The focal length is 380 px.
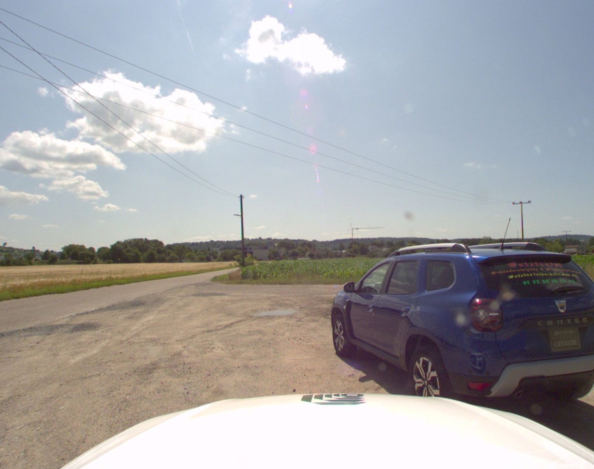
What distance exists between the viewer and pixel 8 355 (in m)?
6.81

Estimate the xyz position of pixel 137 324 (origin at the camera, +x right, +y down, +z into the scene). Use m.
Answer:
(-3.84, 2.18, 9.57)

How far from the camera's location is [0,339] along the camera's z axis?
8027mm

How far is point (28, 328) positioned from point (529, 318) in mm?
10306

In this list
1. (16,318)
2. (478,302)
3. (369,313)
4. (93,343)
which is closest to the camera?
(478,302)

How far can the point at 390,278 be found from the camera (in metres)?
4.67

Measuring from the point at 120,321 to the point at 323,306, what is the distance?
562cm

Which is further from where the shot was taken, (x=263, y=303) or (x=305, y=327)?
(x=263, y=303)

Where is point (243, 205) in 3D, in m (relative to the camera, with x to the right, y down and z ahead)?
(-5.65, -3.02, 42.24)

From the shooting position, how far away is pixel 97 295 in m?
17.5

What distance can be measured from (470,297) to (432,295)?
512 millimetres

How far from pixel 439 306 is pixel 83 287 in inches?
856

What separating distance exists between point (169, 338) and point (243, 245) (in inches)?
1347

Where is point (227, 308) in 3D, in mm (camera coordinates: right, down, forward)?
(-2146, 2294, 12118)

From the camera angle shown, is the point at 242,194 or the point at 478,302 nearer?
the point at 478,302

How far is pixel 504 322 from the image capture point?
3020mm

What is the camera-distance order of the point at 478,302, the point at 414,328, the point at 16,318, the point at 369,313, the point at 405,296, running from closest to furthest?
the point at 478,302 → the point at 414,328 → the point at 405,296 → the point at 369,313 → the point at 16,318

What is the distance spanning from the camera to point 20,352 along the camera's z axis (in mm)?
6898

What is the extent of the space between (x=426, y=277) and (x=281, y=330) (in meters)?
5.14

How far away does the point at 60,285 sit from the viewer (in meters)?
21.4

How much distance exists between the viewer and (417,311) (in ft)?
12.3

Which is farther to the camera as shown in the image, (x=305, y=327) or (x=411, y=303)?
(x=305, y=327)

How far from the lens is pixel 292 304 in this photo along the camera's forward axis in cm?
1252
